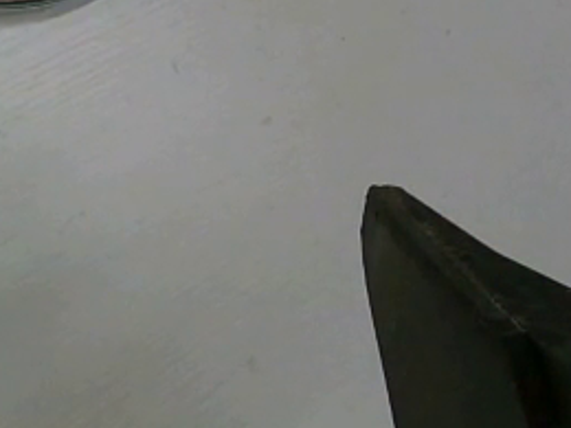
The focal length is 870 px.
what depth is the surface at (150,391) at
about 16.6 inches
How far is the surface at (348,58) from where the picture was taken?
about 17.7 inches
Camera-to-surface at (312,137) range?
about 17.5 inches
